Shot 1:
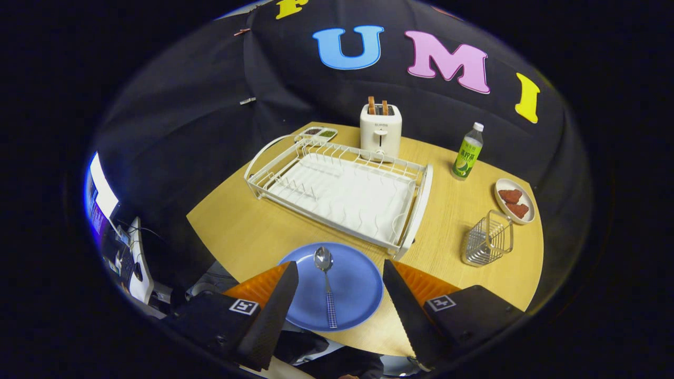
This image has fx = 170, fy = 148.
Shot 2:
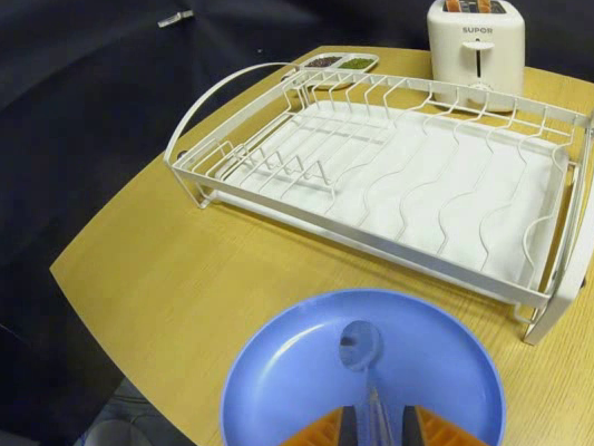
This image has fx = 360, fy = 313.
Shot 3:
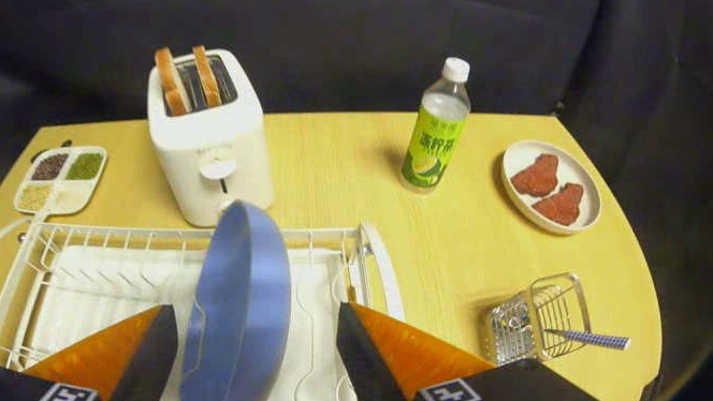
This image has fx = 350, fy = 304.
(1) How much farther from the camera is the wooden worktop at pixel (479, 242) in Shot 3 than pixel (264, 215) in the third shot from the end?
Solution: 7 centimeters
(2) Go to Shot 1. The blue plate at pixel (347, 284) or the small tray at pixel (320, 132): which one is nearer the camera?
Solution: the blue plate
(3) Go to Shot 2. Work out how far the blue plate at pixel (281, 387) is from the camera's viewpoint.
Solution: 24 centimeters
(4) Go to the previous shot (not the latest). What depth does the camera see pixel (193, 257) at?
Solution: 40 centimeters
